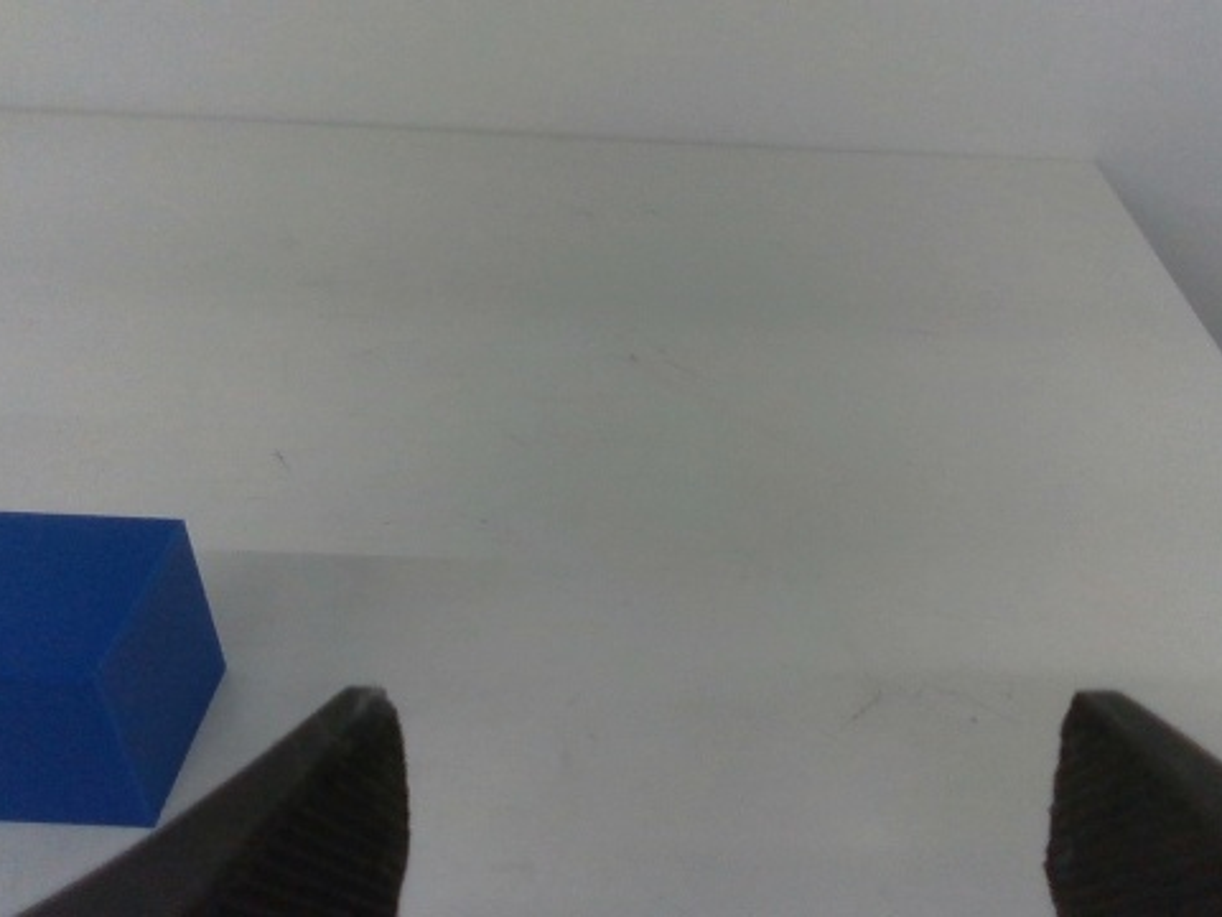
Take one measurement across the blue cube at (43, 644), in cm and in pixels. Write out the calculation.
Physical size ≈ 7.0 cm
Edge pixels: (36, 820), (49, 514)
Size in the image = √((49 − 36)² + (820 − 514)²) = 306 px
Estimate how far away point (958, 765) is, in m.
0.29
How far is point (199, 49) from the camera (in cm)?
59.6
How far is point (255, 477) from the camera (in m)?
0.37
